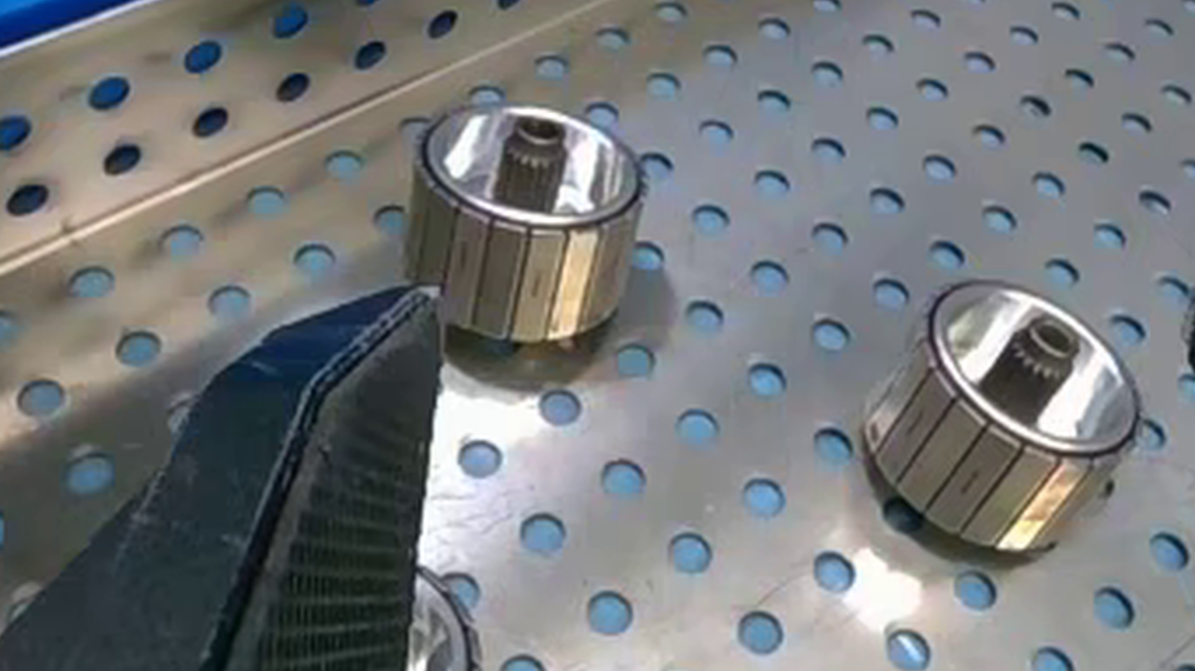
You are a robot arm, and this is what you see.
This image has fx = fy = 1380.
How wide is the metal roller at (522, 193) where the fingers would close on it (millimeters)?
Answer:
roughly 33mm
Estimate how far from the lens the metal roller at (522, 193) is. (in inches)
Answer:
roughly 8.1in
